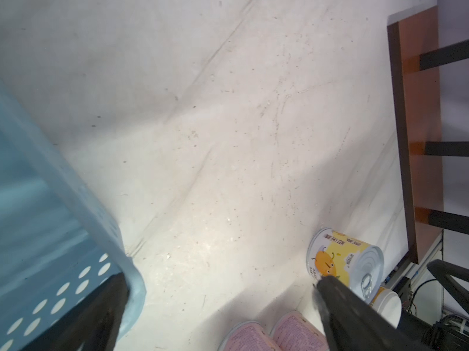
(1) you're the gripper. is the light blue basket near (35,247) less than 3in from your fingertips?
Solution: no
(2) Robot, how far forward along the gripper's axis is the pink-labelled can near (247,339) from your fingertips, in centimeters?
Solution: It's 5.8cm.
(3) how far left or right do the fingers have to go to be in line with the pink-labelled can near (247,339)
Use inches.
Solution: That's 1.0in right.
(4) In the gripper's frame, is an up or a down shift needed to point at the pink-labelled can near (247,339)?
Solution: Shift down.
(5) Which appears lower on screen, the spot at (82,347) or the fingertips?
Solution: In the picture, the spot at (82,347) appears lower than the fingertips.
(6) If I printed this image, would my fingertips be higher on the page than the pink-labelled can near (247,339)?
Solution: Yes.
